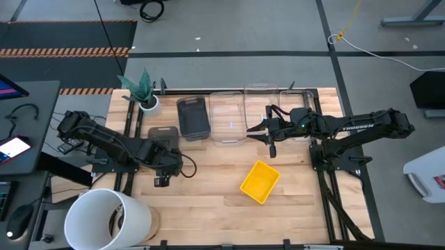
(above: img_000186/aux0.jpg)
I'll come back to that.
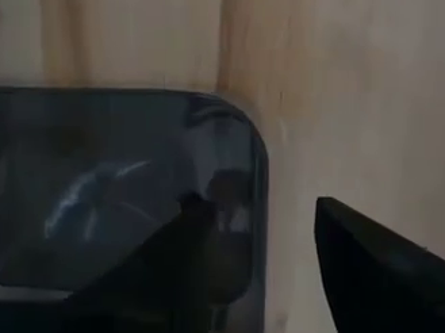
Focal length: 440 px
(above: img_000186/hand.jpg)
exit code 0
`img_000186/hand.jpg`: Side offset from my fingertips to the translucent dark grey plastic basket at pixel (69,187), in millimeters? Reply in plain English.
Estimate: 100 millimetres left.
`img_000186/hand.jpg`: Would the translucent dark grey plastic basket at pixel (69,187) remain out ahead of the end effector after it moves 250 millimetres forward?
no
